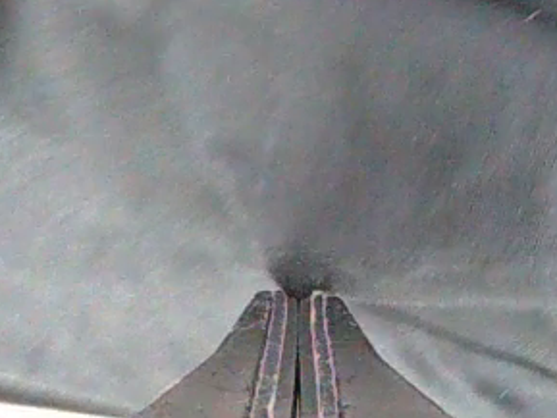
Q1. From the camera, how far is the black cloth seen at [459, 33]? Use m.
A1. 0.120 meters

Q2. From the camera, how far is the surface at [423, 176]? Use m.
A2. 0.137 meters

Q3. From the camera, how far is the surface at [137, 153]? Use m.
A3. 0.141 meters

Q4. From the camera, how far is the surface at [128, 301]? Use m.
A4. 0.176 meters

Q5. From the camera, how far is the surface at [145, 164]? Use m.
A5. 0.143 meters

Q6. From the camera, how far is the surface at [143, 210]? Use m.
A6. 0.152 meters

